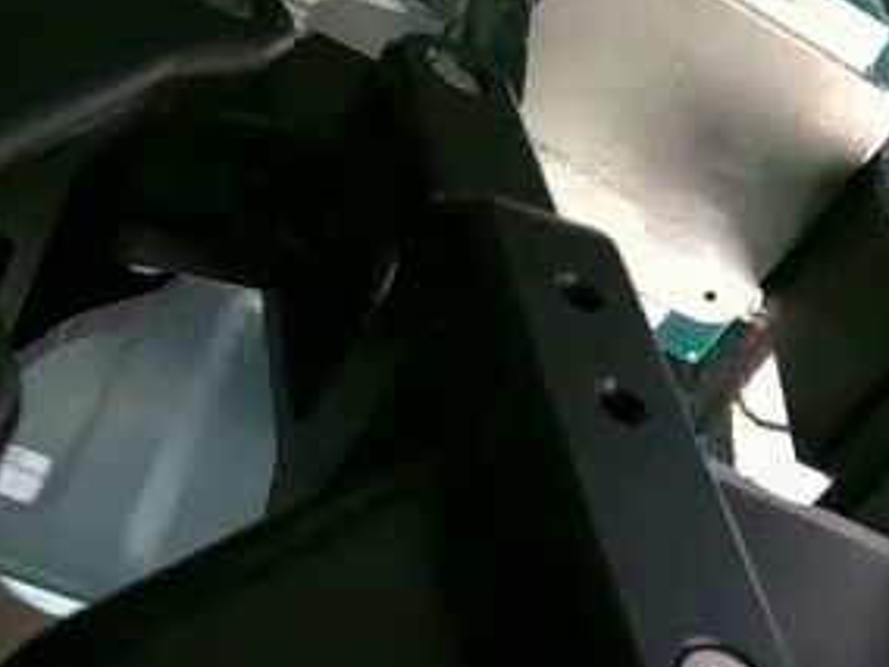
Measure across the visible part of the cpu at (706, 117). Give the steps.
Actual size ~ 4.3 cm
Edges: (532, 4), (828, 197)
Apparent size = sqrt((828 - 532)**2 + (197 - 4)**2) = 353 px
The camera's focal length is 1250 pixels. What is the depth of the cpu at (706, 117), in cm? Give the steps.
Depth = focal length * actual size / apparent size = 1250 * 4.3 / 353 = 15.2 cm
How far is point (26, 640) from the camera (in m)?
0.07
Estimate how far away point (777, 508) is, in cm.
9.5
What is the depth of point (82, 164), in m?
0.10
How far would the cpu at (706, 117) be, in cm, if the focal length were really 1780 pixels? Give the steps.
Depth = focal length * actual size / apparent size = 1780 * 4.3 / 353 = 21.7 cm
